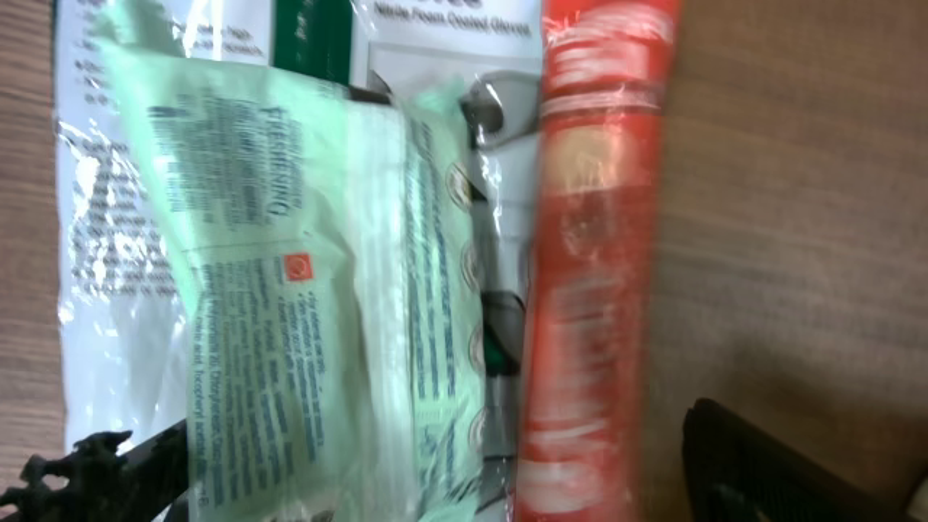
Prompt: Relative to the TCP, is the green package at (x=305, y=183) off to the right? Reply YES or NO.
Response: NO.

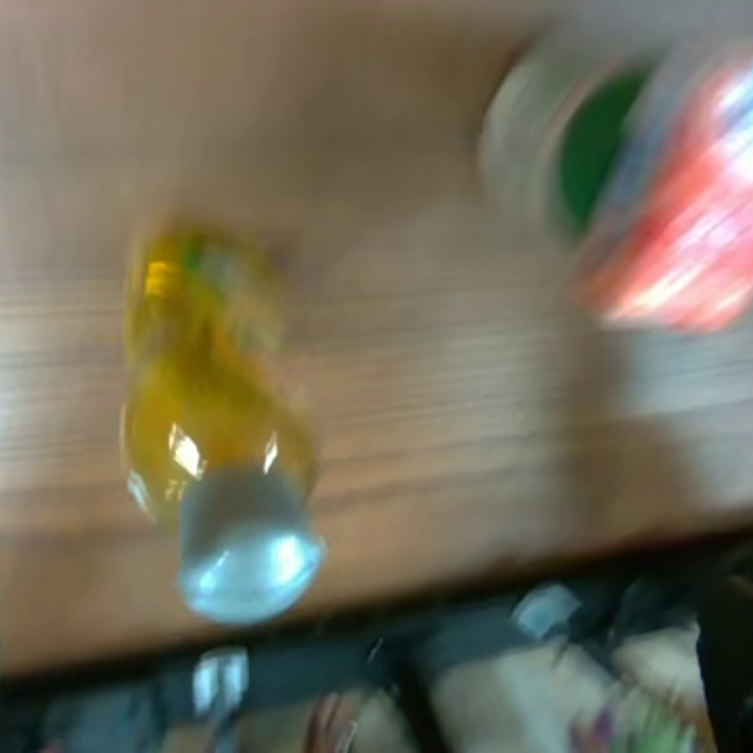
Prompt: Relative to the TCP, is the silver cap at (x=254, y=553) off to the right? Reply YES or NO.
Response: NO.

